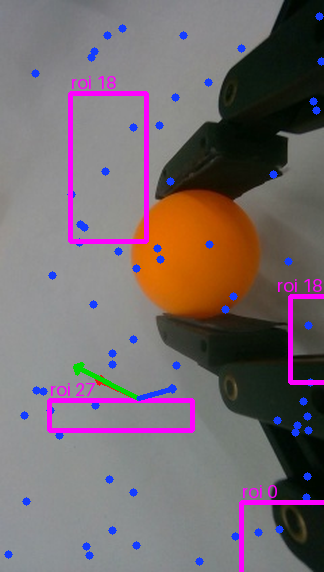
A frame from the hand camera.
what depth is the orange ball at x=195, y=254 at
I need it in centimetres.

Roughly 7.6 centimeters

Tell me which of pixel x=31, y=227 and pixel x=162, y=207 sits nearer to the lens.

Pixel x=162, y=207

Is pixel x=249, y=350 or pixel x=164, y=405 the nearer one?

Pixel x=249, y=350

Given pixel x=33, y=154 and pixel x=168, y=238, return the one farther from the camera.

Pixel x=33, y=154

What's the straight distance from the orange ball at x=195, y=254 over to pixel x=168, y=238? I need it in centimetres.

Roughly 0.9 centimeters

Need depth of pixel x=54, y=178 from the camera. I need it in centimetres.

Roughly 20.6 centimeters

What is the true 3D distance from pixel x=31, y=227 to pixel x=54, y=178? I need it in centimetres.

Roughly 3.8 centimeters

